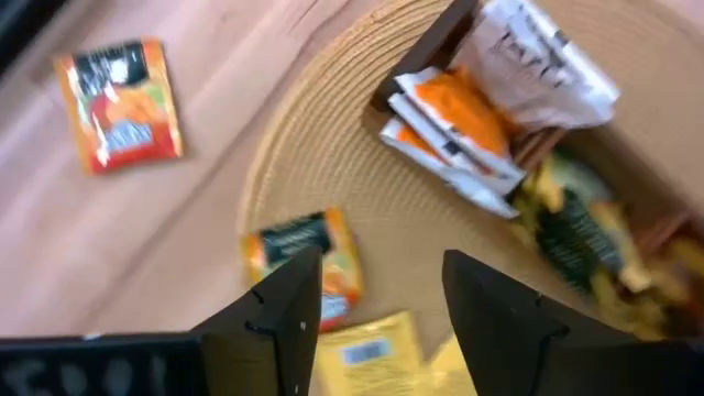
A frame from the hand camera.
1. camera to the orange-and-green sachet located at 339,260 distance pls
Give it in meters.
It's 0.223m away.
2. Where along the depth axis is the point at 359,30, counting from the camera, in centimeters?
Its depth is about 22.3cm.
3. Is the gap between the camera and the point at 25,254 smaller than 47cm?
Yes.
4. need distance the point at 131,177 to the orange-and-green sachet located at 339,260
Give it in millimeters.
Close to 143mm.
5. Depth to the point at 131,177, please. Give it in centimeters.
22.6cm from the camera.
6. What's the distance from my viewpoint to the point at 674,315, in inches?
It's 6.8in away.
